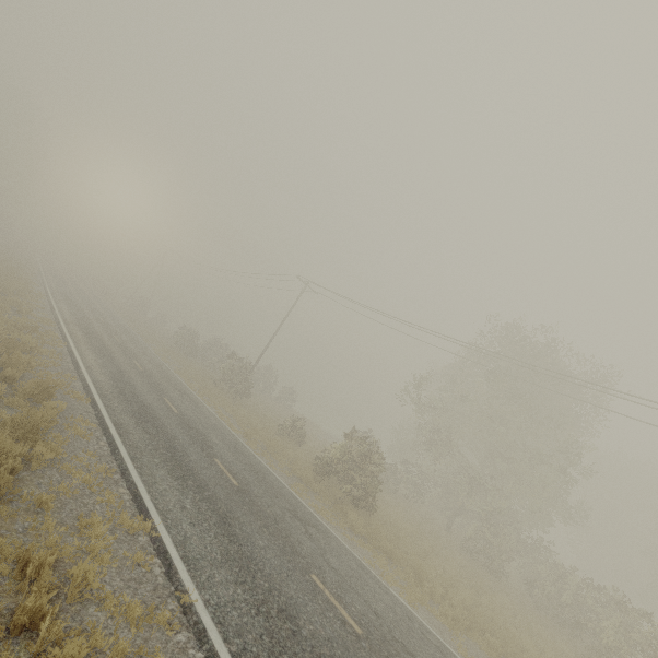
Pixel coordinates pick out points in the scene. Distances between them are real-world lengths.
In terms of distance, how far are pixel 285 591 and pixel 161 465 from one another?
5.19 m

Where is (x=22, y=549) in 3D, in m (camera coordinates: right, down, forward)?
(-4.73, 3.41, 5.45)

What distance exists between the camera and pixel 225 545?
829 cm

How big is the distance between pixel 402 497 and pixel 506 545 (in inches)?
330

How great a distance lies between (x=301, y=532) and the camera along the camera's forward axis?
11.2m

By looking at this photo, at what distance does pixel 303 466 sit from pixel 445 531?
1092cm

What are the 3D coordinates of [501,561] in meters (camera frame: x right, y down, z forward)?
(10.05, 13.59, 20.11)

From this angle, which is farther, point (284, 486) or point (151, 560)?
point (284, 486)

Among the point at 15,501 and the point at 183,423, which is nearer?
the point at 15,501

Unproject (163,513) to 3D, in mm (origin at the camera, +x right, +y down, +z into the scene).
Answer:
(-3919, 4384, 8317)

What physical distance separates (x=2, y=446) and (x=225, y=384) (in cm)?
2509

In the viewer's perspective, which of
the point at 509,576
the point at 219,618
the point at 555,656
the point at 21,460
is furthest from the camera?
the point at 509,576

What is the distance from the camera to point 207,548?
25.8 feet

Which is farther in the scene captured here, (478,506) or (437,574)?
(478,506)

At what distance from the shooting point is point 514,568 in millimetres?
24487

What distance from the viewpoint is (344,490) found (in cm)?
1700

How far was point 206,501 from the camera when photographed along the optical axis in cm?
981

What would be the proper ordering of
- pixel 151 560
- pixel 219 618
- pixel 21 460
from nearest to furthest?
pixel 219 618 → pixel 151 560 → pixel 21 460

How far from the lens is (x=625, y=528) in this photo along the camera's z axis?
33799mm
